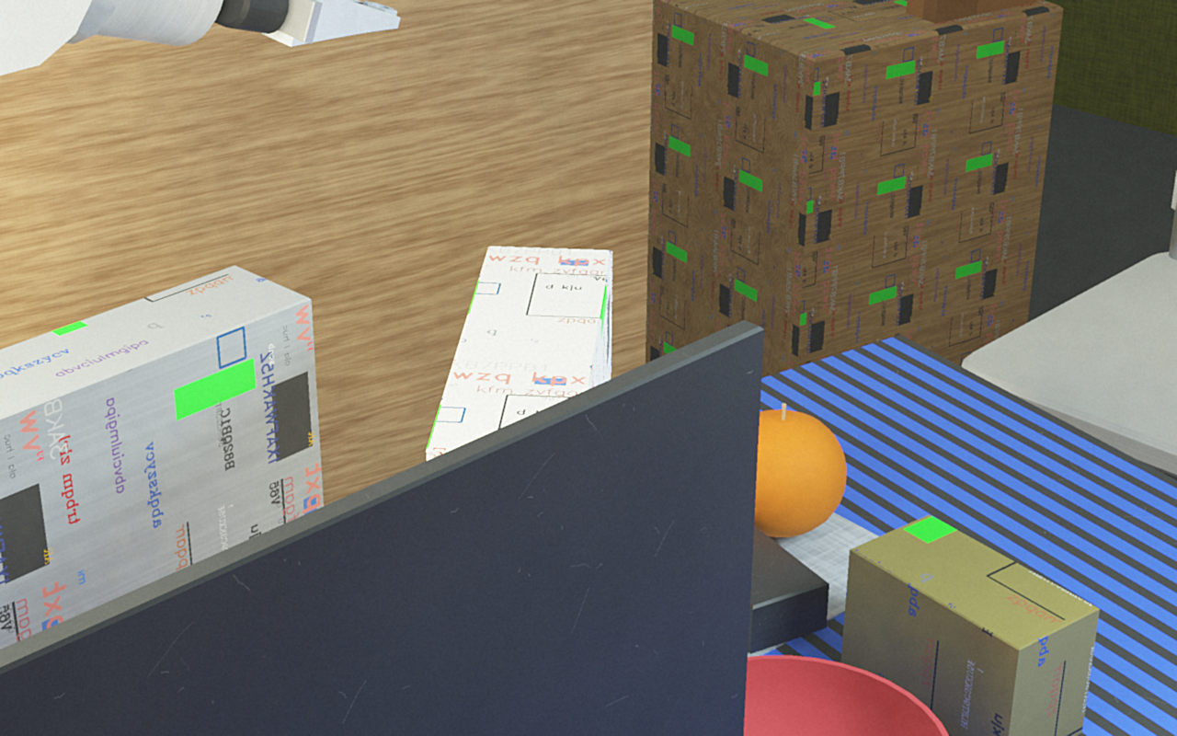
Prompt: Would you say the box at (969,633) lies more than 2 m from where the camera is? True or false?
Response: false

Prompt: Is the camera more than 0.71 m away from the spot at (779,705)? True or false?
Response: true

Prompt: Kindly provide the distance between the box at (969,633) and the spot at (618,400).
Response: around 0.530 m

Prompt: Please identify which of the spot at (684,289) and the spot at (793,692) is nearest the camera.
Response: the spot at (793,692)

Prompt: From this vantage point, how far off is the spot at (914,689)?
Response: around 1.071 m

